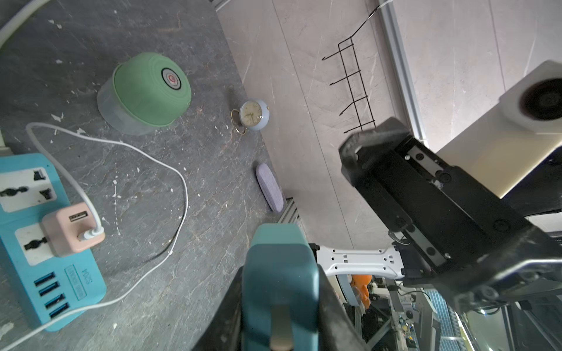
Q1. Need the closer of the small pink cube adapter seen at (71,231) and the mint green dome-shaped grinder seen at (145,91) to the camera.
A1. small pink cube adapter

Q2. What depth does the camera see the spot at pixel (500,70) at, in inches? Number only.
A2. 19.7

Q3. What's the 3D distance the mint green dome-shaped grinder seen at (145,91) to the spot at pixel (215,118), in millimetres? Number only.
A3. 266

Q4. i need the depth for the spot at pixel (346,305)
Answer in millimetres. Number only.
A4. 817

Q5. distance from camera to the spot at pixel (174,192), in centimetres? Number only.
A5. 35.2

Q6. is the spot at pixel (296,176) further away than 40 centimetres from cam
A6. yes

